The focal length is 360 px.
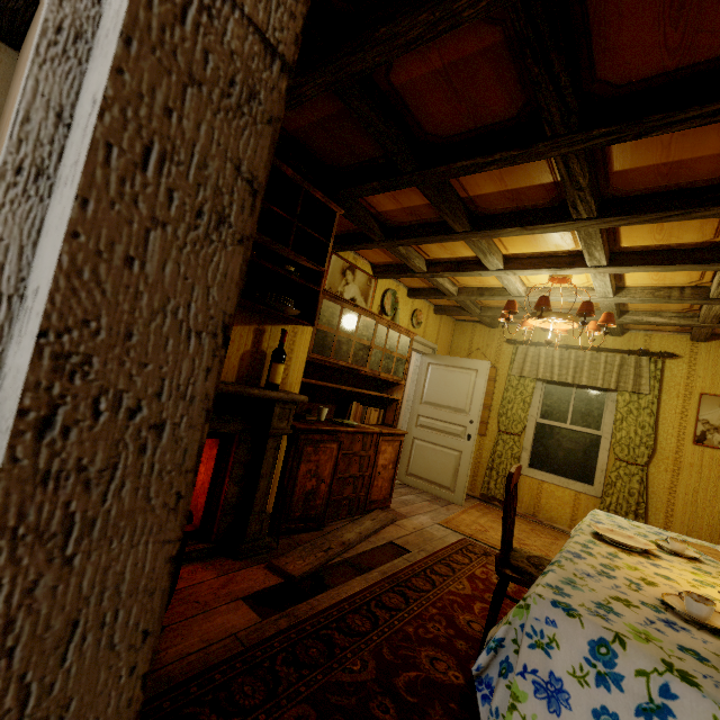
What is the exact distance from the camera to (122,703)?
0.51 meters

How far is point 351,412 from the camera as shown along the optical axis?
4.14 m

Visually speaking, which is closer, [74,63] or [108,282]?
[108,282]

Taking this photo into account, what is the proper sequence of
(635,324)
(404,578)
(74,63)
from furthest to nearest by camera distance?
(635,324) → (404,578) → (74,63)

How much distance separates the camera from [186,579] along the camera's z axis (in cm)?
224

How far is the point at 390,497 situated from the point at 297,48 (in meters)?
4.42

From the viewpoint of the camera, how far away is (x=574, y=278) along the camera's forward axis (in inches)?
145

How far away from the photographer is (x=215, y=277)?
536 millimetres

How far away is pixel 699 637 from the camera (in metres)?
1.10

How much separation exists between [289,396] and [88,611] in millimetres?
2276

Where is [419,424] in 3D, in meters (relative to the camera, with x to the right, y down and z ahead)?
(0.94, 1.02, 5.70)

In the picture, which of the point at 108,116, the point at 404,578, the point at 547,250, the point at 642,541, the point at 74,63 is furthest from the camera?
the point at 547,250

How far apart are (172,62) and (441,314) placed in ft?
18.6

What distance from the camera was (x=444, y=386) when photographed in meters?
5.54

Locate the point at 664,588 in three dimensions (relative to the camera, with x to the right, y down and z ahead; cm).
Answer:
(120, 90, 142)

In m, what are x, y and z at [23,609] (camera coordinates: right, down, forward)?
(-0.38, 0.28, 0.41)

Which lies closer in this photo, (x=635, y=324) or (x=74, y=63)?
(x=74, y=63)

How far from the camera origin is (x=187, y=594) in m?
2.11

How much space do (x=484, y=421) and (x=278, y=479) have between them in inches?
156

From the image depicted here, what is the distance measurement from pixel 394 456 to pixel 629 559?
2832 millimetres

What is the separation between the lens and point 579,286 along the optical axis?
386 cm

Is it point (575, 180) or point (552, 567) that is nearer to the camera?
point (552, 567)

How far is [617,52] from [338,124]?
140 cm
